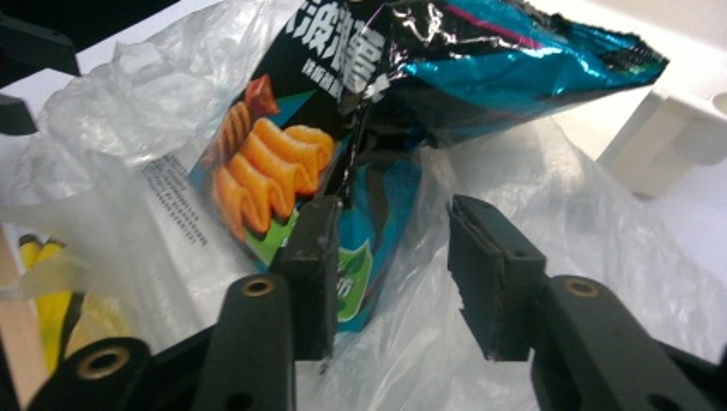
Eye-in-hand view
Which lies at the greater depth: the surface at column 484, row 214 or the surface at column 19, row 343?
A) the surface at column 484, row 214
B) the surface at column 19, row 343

B

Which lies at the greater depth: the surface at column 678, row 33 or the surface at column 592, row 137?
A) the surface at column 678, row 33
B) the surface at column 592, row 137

A

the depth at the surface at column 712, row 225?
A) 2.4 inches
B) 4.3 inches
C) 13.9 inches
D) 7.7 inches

D

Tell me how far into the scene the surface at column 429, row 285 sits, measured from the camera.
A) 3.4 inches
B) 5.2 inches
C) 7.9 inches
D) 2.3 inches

C

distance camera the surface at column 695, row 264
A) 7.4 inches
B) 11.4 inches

A

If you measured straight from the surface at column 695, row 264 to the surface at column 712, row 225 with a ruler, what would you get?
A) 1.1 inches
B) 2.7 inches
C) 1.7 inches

A

